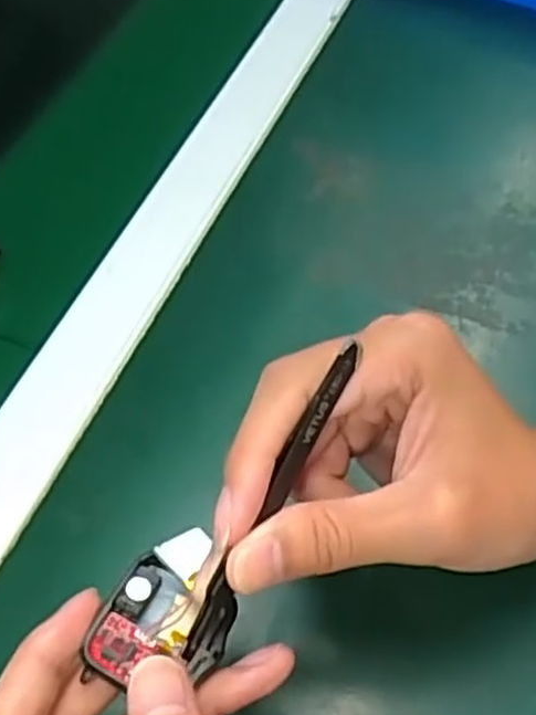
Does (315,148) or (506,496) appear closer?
(506,496)

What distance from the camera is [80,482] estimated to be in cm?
35.3

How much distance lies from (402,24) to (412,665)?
1.366 ft

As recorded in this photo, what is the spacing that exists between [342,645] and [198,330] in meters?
0.169

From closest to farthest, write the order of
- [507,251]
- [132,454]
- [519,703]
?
[519,703] → [132,454] → [507,251]

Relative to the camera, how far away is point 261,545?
0.230 meters

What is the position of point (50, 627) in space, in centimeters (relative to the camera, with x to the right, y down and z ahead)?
(-6.3, 7.9, 23.6)

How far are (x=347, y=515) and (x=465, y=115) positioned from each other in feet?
1.106

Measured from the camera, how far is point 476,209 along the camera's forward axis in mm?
447

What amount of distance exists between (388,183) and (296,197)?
0.173 feet

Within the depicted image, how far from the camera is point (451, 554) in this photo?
23.6 cm

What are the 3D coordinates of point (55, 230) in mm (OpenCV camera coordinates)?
(-176, -105, 701)

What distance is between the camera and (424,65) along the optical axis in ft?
1.690

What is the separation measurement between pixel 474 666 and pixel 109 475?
17.3cm

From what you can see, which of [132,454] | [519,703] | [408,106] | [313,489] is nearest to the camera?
[313,489]

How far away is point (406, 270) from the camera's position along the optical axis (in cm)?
42.2

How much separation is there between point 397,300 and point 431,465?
0.181m

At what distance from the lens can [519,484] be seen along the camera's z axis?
248 millimetres

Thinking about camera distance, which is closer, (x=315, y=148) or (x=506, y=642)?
(x=506, y=642)

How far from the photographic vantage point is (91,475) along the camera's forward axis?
1.166 ft

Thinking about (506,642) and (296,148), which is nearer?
(506,642)

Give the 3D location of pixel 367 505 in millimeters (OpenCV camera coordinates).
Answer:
(30, 45, 238)

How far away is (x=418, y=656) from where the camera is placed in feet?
0.990
